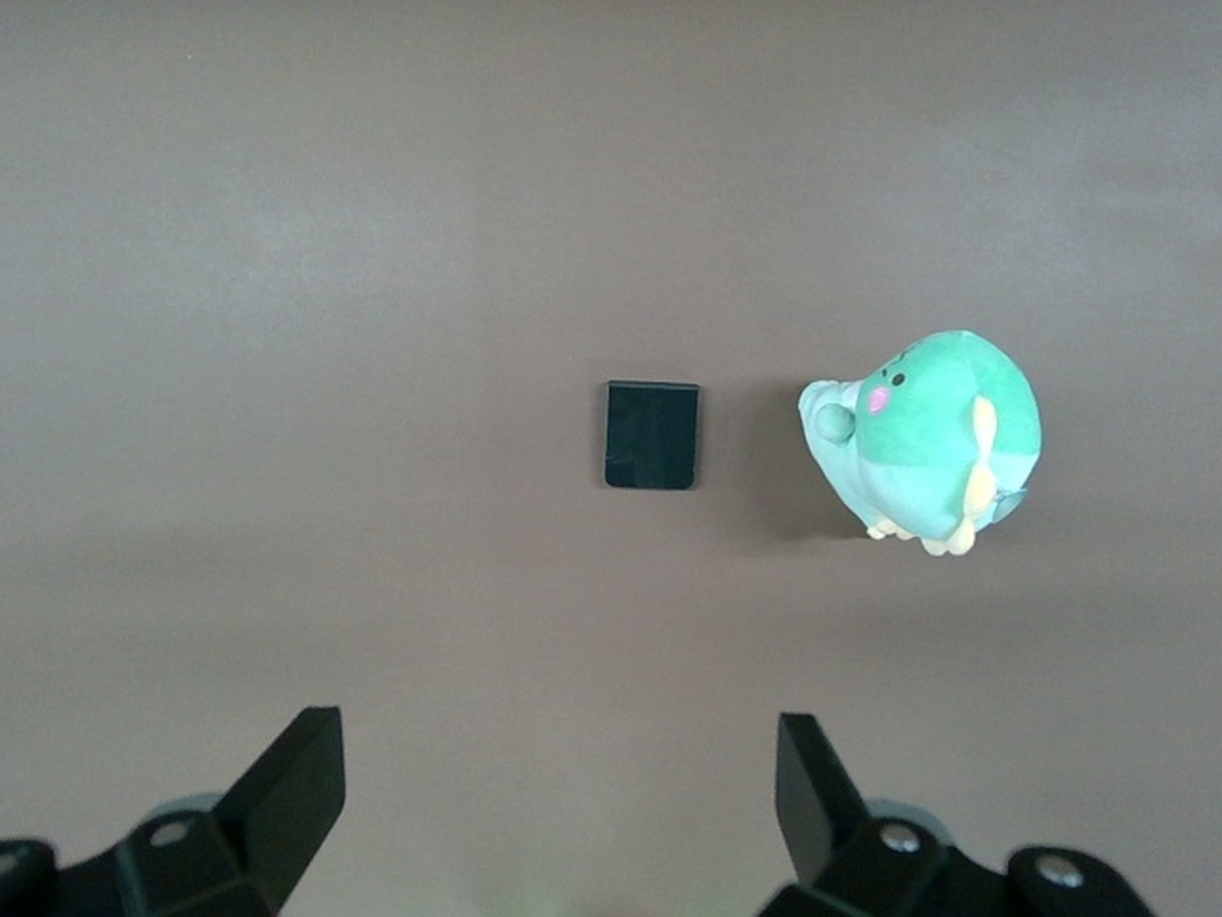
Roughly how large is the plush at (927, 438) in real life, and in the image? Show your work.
Real span ≈ 12.1 cm
Edges: (895, 356), (971, 546)
Span in the image = √((971 - 895)² + (546 - 356)²) = 205 px
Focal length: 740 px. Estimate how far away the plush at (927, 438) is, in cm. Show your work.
Depth = focal length · real span / span in the image = 740 · 12.1 / 205 = 43.7 cm
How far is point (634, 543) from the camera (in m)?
0.61
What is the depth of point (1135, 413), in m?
0.59
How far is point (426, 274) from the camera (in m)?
0.58
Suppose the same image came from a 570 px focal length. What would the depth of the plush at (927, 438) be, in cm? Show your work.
Depth = focal length · real span / span in the image = 570 · 12.1 / 205 = 33.6 cm
